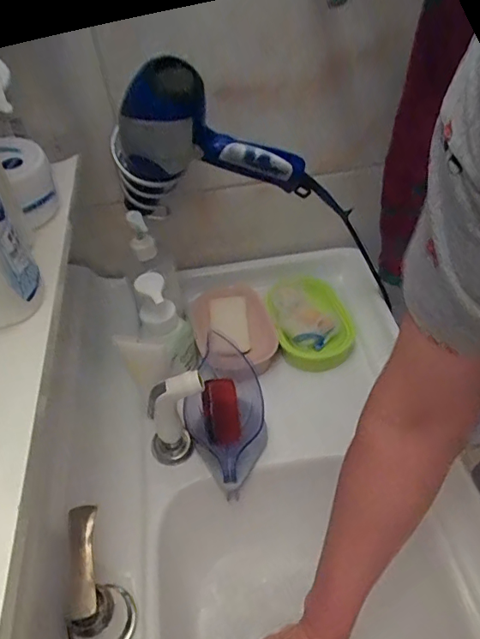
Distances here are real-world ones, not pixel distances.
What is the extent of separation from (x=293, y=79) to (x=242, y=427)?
0.422 m

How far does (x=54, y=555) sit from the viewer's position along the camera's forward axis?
1.612 ft

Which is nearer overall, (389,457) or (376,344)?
(389,457)

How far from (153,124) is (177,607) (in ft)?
1.694

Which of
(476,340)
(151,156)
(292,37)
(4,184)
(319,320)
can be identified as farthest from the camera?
(319,320)

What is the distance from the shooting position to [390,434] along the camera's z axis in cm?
39.8

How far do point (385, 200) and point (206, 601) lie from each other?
51.1cm

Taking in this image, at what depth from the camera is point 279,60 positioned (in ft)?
1.845

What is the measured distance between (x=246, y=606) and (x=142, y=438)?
0.762ft

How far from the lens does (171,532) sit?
560mm

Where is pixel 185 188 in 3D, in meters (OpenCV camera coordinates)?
(-0.066, -0.160, 0.591)

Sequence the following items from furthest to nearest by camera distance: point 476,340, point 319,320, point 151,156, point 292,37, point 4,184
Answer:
point 319,320, point 292,37, point 151,156, point 4,184, point 476,340

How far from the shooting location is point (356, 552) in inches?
16.77

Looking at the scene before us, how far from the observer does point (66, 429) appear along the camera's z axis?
1.870 feet

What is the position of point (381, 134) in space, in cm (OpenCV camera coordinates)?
(19.5, -25.5, 66.9)

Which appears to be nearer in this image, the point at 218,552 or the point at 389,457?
the point at 389,457

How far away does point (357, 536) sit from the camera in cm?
42.4

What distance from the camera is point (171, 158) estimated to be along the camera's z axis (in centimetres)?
52.2

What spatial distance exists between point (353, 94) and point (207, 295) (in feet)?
1.112

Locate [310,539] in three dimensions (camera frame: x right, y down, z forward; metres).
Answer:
(0.088, 0.274, 0.605)

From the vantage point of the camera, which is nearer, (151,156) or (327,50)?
(151,156)

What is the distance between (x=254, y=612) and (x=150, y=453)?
22.2cm

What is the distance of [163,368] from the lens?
62.7 centimetres
